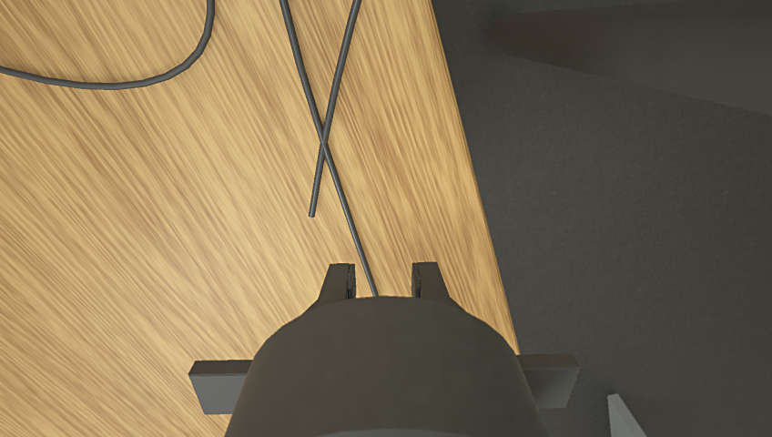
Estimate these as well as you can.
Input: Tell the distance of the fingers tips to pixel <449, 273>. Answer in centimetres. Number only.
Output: 12.5
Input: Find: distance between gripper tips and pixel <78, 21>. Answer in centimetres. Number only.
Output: 20.9
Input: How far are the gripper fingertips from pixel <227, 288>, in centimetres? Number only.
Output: 16.5
